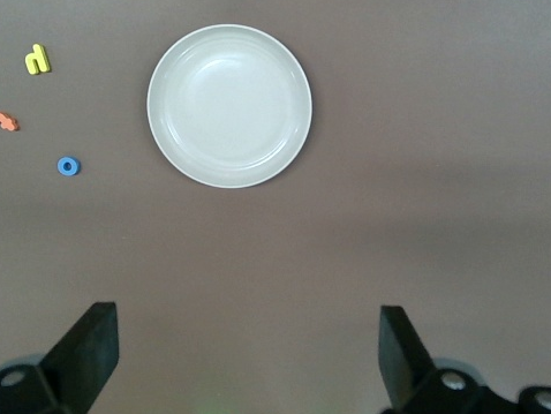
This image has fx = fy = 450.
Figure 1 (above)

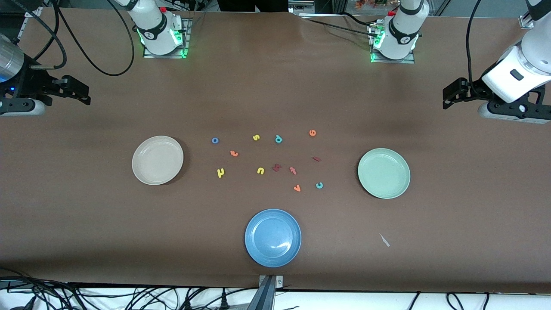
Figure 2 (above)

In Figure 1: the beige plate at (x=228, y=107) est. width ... 20cm
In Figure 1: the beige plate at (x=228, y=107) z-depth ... 56cm
